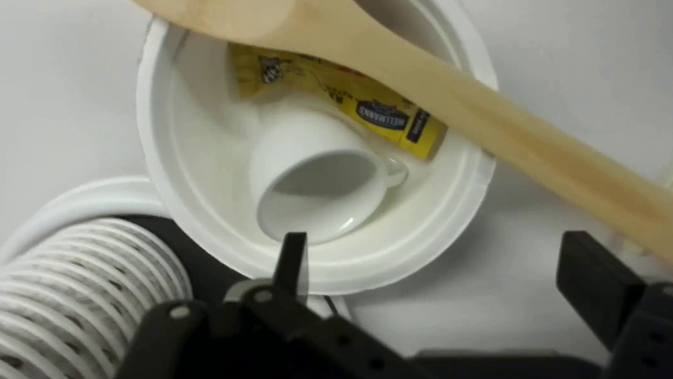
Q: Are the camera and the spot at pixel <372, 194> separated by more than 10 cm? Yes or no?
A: Yes.
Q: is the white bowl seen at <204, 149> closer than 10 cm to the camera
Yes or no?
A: No.
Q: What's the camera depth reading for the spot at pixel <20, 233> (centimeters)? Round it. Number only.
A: 26
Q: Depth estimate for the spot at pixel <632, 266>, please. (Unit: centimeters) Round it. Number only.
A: 25
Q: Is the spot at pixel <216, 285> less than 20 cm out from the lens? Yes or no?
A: No.
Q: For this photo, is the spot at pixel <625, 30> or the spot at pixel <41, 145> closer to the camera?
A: spot at pixel <625, 30>
